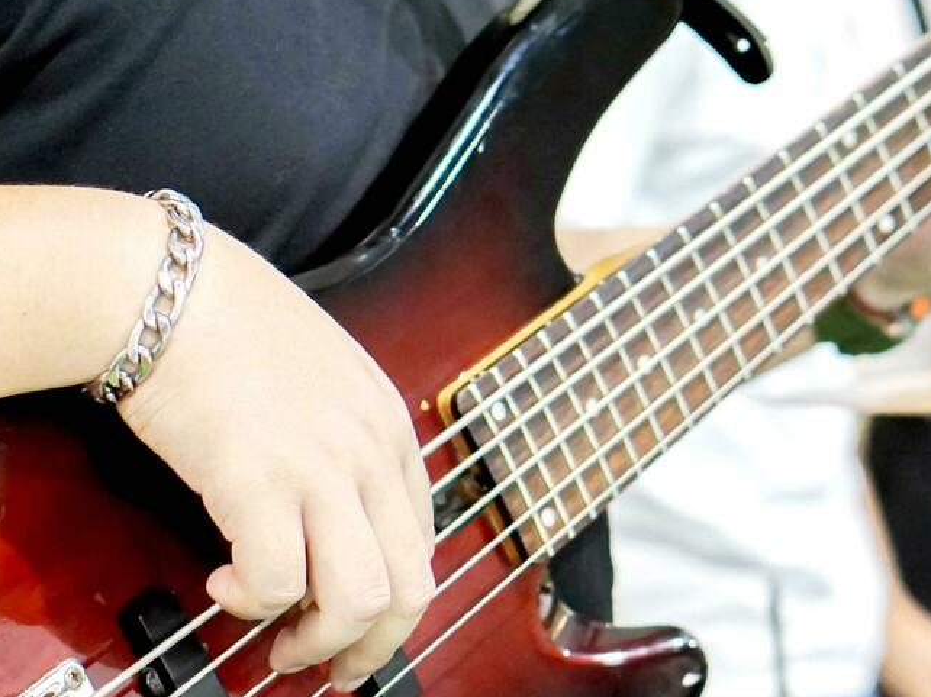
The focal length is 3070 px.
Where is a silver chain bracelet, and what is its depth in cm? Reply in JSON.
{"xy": [158, 302], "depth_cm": 96.6}
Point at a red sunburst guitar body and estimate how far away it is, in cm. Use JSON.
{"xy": [83, 573], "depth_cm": 100.5}
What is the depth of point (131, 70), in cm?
102.9
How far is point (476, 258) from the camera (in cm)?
111.5
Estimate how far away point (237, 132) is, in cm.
105.9
